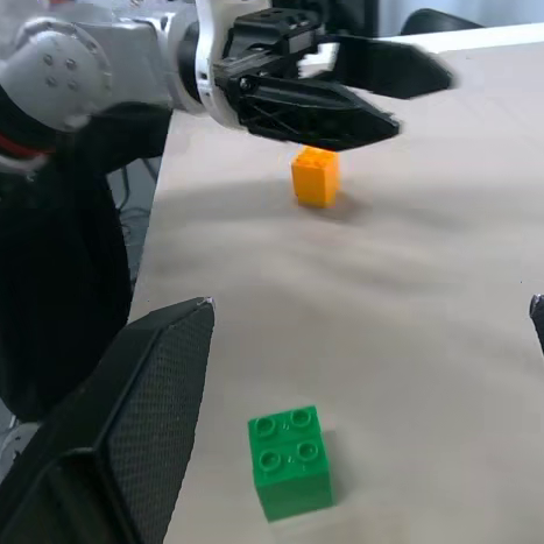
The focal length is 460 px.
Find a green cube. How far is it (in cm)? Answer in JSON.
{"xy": [291, 460], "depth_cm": 18.4}
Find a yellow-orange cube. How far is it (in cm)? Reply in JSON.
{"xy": [315, 177], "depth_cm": 36.4}
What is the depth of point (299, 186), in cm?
37.5
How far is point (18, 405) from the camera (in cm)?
82.3
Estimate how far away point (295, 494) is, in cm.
18.7
